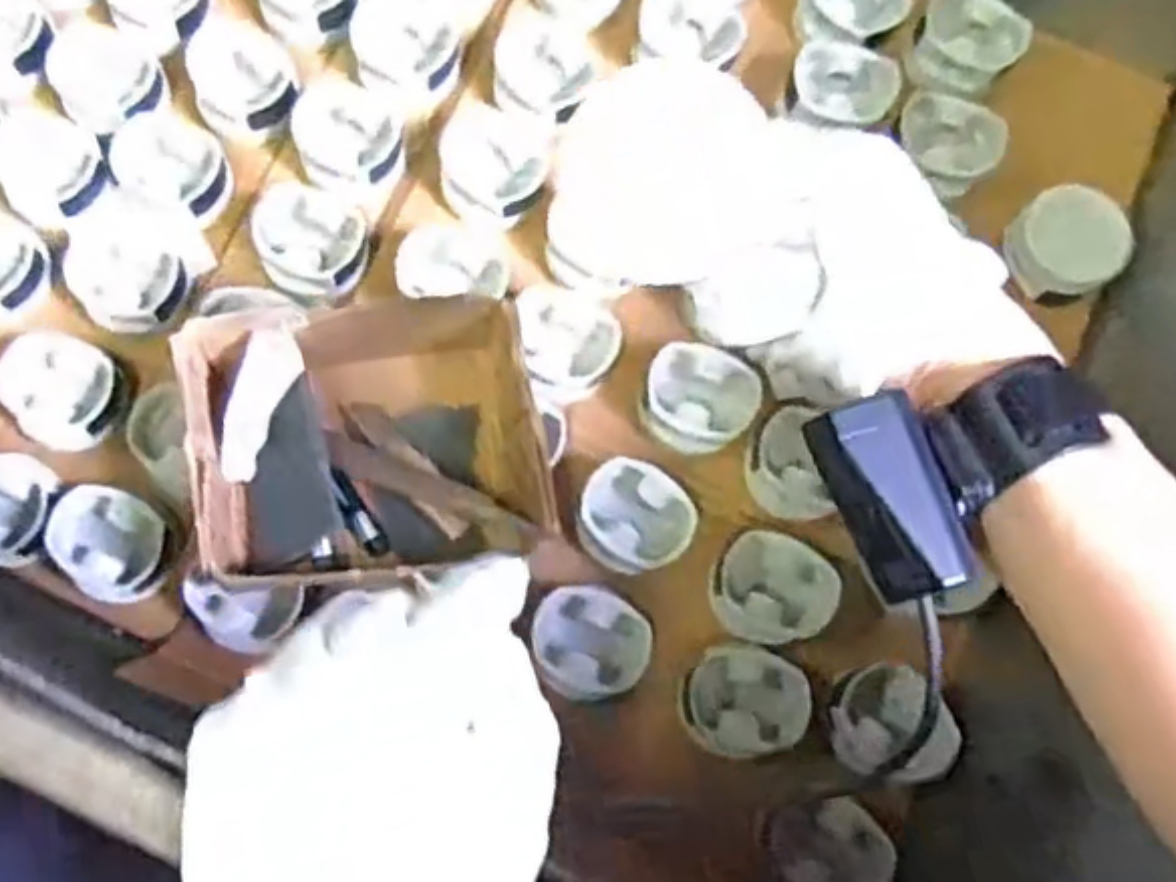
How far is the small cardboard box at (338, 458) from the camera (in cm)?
74.6
